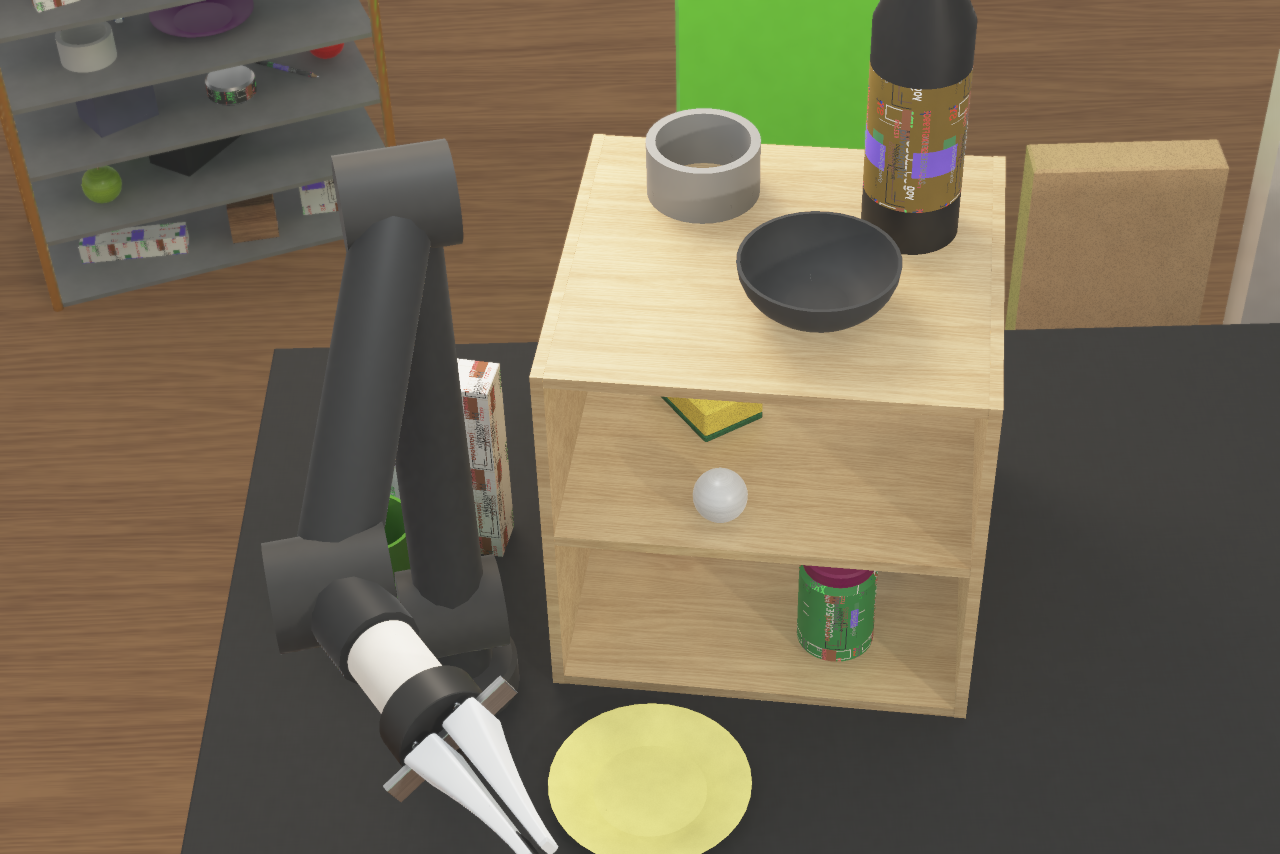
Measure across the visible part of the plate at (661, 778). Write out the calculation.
Actual span: about 15.9 cm
Opposite edges: (548, 778), (750, 778)
Span in the image = 750 - 548 = 202 px
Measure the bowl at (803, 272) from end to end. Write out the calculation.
Actual span: about 12.0 cm
Opposite edges: (738, 272), (900, 272)
Span in the image = 900 - 738 = 162 px
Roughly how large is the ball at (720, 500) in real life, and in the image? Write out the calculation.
Actual span: about 4.2 cm
Opposite edges: (720, 468), (720, 522)
Span in the image = 522 - 468 = 54 px
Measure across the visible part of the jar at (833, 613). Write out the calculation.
Actual span: about 6.3 cm
Opposite edges: (798, 611), (874, 617)
Span in the image = sqrt((874 - 798)^2 + (617 - 611)^2) = 76 px
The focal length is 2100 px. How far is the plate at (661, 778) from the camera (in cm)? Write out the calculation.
Distance = focal length * actual span / span in the image = 2100 * 15.9 / 202 = 165.3 cm
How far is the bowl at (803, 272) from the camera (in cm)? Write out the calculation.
Distance = focal length * actual span / span in the image = 2100 * 12.0 / 162 = 155.6 cm
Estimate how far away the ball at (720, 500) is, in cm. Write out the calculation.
Distance = focal length * actual span / span in the image = 2100 * 4.2 / 54 = 163.3 cm
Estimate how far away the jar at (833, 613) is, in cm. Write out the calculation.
Distance = focal length * actual span / span in the image = 2100 * 6.3 / 76 = 174.1 cm
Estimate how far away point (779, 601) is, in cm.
179.8
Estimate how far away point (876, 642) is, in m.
1.760
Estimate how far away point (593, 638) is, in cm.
177.1
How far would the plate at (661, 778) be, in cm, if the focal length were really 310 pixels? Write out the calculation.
Distance = focal length * actual span / span in the image = 310 * 15.9 / 202 = 24.4 cm
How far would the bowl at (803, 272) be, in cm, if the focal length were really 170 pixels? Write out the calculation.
Distance = focal length * actual span / span in the image = 170 * 12.0 / 162 = 12.6 cm
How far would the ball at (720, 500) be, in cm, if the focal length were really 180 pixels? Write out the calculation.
Distance = focal length * actual span / span in the image = 180 * 4.2 / 54 = 14.0 cm
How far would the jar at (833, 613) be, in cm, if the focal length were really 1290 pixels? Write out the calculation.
Distance = focal length * actual span / span in the image = 1290 * 6.3 / 76 = 106.9 cm
